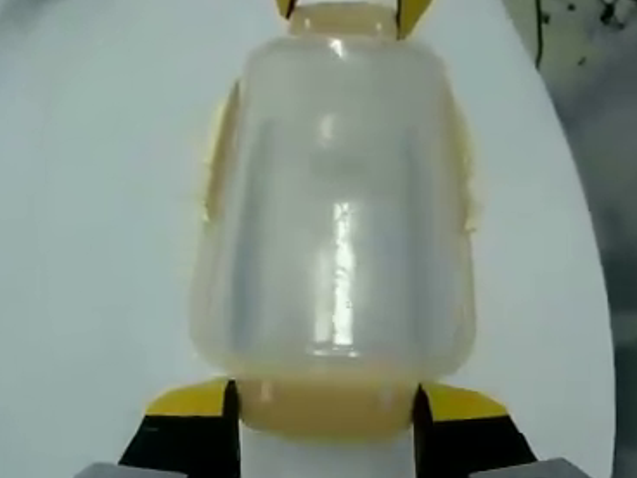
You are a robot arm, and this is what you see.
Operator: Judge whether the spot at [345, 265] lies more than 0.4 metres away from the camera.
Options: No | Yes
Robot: No
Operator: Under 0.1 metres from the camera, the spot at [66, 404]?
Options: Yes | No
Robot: No
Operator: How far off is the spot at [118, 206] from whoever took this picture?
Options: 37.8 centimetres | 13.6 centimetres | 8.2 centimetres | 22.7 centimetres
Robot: 22.7 centimetres
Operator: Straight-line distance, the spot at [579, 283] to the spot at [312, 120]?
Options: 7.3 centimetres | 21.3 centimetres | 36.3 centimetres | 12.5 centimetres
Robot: 21.3 centimetres
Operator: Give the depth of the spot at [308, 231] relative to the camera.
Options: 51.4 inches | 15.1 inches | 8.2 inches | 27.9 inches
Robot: 8.2 inches
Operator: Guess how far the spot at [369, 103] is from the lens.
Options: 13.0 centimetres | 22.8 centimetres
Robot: 22.8 centimetres
